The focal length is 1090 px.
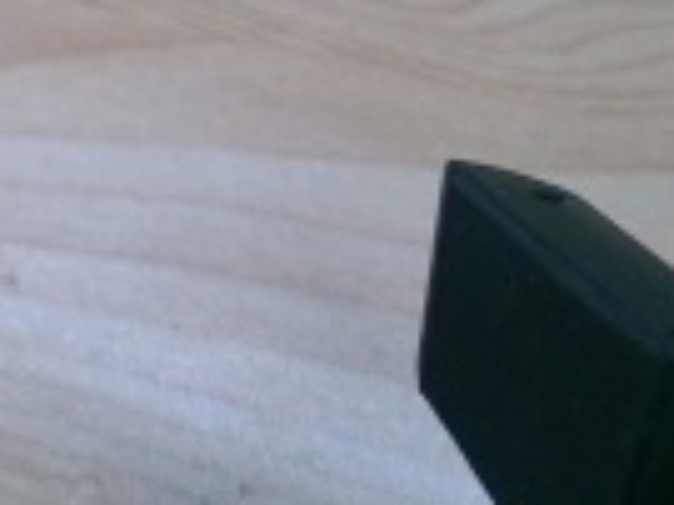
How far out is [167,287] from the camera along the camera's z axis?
6.11 inches

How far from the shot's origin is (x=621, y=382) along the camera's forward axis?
0.083m

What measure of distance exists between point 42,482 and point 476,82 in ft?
0.296

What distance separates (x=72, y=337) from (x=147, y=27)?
59mm

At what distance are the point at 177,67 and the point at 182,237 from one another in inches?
1.29

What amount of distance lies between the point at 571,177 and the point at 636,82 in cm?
2.1

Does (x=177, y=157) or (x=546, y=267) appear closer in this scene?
(x=546, y=267)

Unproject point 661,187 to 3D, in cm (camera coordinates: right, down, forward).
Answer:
(4.4, -0.9, 16.8)

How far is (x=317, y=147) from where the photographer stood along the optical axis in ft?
0.554

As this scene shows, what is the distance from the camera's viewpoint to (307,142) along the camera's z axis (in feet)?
0.556

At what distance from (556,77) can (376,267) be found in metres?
0.044

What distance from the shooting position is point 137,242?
15.9cm

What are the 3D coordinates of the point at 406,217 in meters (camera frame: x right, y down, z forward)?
(0.009, -0.005, 0.163)

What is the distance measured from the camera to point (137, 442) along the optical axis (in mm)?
143

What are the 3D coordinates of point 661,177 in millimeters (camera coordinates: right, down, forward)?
(44, -11, 169)

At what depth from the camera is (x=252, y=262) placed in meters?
0.158

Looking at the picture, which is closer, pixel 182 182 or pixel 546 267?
pixel 546 267

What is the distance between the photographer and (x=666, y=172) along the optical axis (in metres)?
0.169

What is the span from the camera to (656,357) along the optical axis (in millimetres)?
80

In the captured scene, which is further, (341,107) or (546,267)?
(341,107)

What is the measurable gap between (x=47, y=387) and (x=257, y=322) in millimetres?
31
